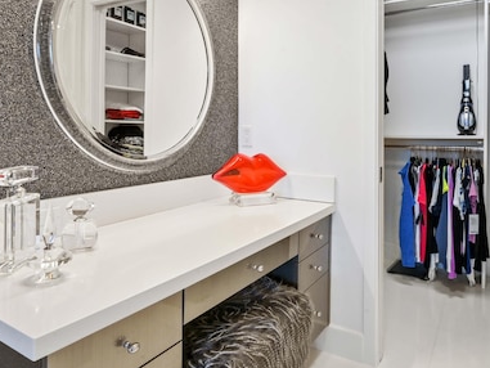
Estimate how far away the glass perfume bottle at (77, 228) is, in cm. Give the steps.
Endpoints: (79, 197), (79, 251)
Physical size ≈ 16.3 cm
Size in pixels = 251 - 197 = 54 px
Focal length ≈ 390 px
Depth = focal length * physical size / size in pixels = 390 * 16.3 / 54 = 117.7 cm
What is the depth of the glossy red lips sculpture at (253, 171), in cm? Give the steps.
Endpoints: (213, 174), (286, 173)
Physical size ≈ 36.5 cm
Size in pixels = sqrt((286 - 213)^2 + (174 - 173)^2) = 73 px
Depth = focal length * physical size / size in pixels = 390 * 36.5 / 73 = 195.0 cm
